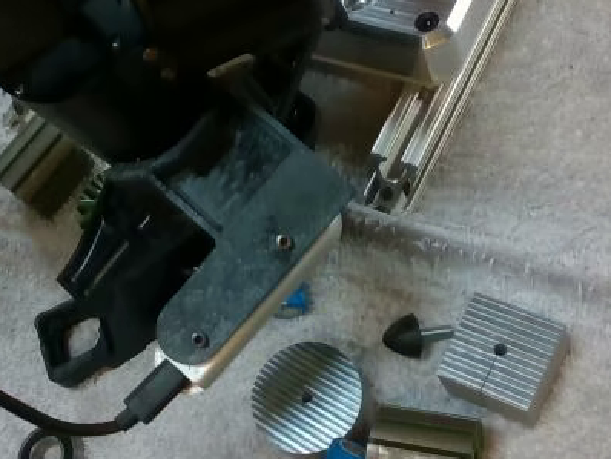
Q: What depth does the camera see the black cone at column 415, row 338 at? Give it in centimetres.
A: 40.5
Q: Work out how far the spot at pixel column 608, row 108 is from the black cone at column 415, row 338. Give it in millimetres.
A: 141
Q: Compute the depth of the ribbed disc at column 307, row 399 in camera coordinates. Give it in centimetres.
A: 38.7
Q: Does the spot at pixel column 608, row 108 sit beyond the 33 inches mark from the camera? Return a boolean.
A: False
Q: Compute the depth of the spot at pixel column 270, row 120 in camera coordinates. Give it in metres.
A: 0.306
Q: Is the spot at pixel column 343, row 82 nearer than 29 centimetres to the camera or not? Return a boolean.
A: False
